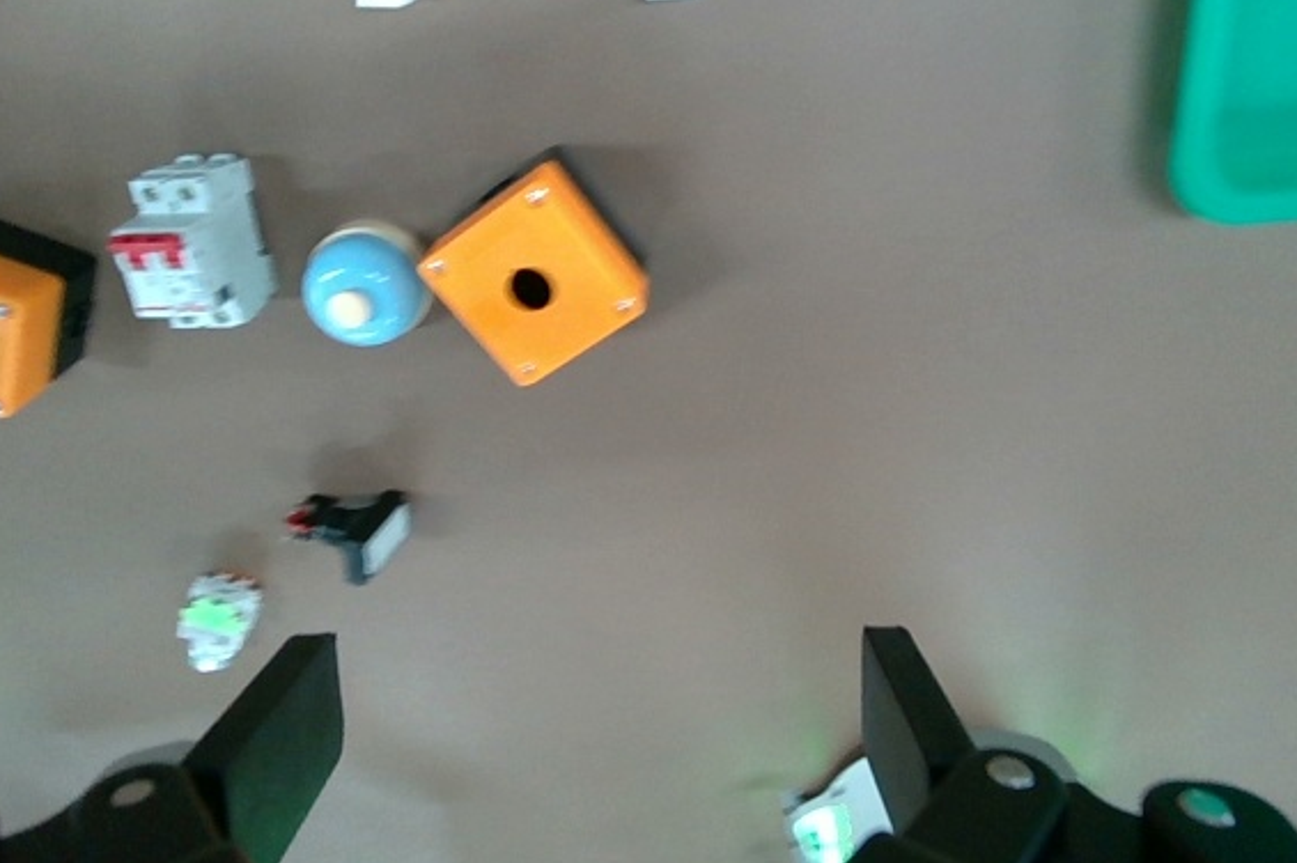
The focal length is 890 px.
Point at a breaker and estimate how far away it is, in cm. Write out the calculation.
Pixel: (191, 255)
Edges: (116, 262), (260, 229)
Apparent size = sqrt((260 - 116)**2 + (262 - 229)**2) = 148 px
Real size ~ 7.1 cm
Distance from the camera = focal length * real size / apparent size = 890 * 7.1 / 148 = 42.7 cm
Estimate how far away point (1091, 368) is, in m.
0.48
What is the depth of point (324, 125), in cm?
43.9
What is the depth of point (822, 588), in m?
0.56
